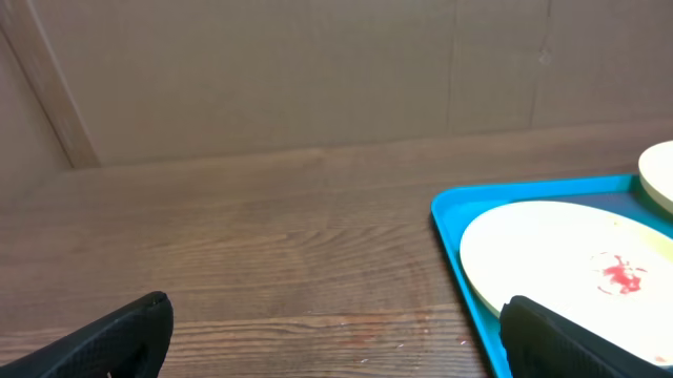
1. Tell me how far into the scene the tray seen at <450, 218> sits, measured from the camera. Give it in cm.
39.3 cm
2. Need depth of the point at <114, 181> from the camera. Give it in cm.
59.1 cm
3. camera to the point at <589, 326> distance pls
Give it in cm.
25.7 cm
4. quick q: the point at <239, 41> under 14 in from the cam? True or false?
false
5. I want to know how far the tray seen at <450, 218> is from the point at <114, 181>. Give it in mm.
559 mm
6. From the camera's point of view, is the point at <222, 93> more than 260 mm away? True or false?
true
